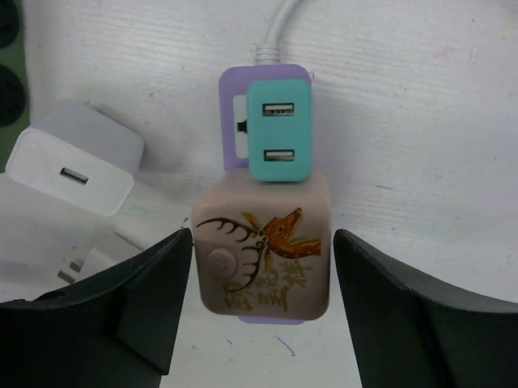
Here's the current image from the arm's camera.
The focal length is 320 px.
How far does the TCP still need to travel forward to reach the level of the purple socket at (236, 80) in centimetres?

6.8 cm.

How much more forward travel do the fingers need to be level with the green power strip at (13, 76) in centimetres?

10.0 cm.

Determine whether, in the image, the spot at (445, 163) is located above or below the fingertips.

Above.

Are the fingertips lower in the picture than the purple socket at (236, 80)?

Yes.

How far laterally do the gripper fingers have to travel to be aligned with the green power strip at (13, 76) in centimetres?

Left by 15.4 cm.

